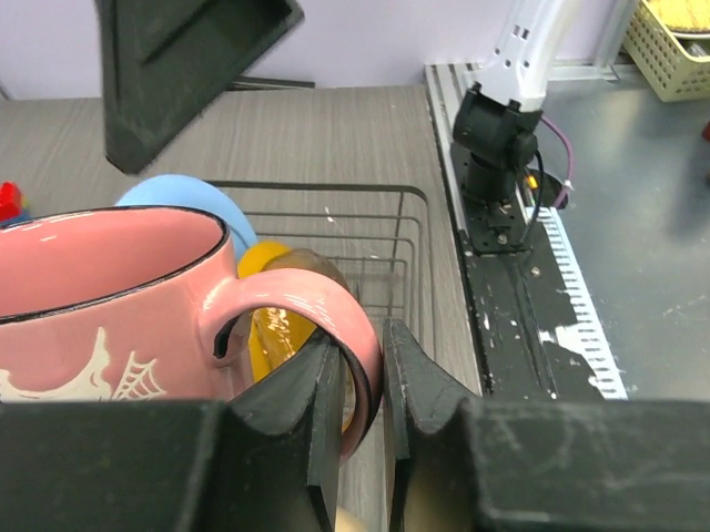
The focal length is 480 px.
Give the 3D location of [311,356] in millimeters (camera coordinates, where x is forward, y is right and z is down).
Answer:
(105, -10, 20)

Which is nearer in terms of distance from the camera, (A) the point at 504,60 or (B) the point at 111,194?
(A) the point at 504,60

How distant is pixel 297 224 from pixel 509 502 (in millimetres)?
584

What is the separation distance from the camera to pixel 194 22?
0.157 m

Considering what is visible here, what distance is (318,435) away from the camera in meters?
0.079

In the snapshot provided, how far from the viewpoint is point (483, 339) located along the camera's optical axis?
495 mm

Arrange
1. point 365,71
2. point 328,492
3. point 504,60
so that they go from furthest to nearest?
point 365,71, point 504,60, point 328,492

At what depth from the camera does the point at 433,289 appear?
53.5 cm

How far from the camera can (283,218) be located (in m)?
0.610

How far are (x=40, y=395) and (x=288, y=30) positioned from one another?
13.0 centimetres

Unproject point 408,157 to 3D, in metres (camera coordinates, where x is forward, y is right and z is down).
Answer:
(0.672, 0.076, -0.152)

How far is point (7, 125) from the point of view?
0.755 meters

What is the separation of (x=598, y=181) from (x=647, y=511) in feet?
2.233

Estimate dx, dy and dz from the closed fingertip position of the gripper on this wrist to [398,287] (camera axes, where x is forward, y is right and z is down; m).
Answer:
(0.389, 0.048, 0.006)

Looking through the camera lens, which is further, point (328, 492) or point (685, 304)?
point (685, 304)

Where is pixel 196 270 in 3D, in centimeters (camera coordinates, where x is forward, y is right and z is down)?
(11.6, -3.8, 0.1)

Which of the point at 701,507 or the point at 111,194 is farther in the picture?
the point at 111,194

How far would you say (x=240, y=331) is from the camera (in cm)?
13.0

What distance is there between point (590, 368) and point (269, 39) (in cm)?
43.8

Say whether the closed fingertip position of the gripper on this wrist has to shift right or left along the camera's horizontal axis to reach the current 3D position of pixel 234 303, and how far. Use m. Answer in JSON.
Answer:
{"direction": "left", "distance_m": 0.031}

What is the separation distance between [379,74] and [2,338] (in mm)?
813

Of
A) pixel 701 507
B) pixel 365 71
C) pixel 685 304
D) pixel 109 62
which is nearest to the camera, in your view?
pixel 701 507

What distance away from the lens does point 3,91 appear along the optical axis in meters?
0.815

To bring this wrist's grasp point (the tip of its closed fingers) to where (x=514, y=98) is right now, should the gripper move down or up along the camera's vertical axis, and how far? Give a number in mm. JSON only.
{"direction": "up", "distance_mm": 187}

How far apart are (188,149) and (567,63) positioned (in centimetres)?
62.6

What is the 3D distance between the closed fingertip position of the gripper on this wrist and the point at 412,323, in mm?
368

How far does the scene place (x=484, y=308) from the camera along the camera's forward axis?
51.6 centimetres
